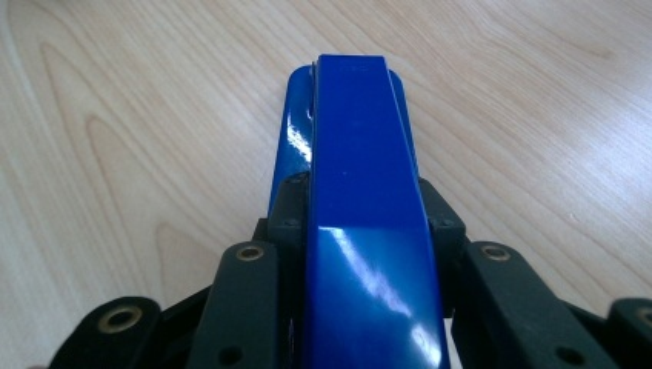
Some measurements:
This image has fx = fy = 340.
The estimated distance from the stapler seen at column 362, row 139 to the spot at pixel column 277, row 83 is 0.079m.
From where the picture was taken, the spot at pixel column 97, row 192 is about 0.124m away.
The stapler seen at column 362, row 139 has a depth from the camera of 0.087m.
Comparing the spot at pixel column 311, row 39 with the spot at pixel column 588, row 262, the object at greater depth is the spot at pixel column 311, row 39.
Between the spot at pixel column 272, row 169 and the spot at pixel column 454, row 77, the lens is nearest to the spot at pixel column 272, row 169.
